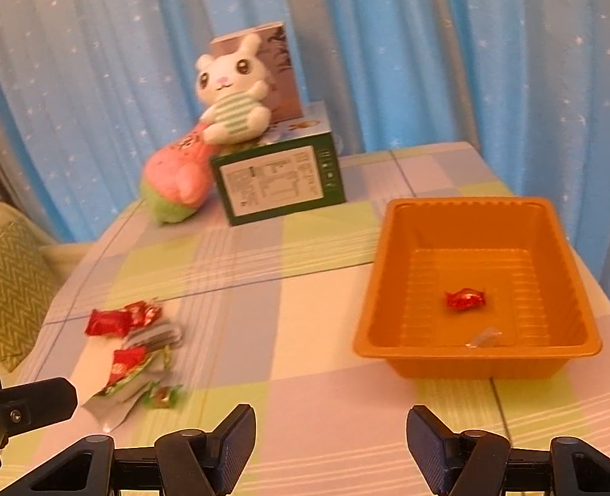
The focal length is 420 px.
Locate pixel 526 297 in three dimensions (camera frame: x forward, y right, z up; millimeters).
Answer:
(437, 253, -50)

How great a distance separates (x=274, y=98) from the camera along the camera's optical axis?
75.0cm

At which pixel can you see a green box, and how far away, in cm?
(282,185), 69.4 cm

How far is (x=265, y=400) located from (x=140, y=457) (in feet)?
1.113

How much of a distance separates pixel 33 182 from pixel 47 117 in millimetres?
296

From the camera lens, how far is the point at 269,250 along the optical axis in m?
0.638

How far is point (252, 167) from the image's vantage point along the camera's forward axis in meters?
0.680

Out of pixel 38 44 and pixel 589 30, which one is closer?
pixel 589 30

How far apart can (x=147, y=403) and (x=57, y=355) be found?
22.8 cm

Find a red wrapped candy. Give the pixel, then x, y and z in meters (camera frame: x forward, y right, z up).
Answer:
(465, 299), at (0.432, 0.173, -0.052)

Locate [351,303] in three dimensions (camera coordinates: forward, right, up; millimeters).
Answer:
(500, 55, -66)

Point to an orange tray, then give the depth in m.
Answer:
(570, 267), 0.368 m

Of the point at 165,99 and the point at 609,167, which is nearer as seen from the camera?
the point at 609,167

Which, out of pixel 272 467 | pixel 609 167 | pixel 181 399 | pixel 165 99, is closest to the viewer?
pixel 272 467

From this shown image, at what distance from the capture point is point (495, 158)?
3.019ft

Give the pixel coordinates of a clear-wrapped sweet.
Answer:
(485, 339)

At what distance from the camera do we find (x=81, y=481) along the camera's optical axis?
0.236 ft

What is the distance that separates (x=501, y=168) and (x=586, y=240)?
0.308m

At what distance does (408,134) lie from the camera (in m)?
0.976

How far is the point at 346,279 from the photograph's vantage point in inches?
21.22

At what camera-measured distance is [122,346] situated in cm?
49.4
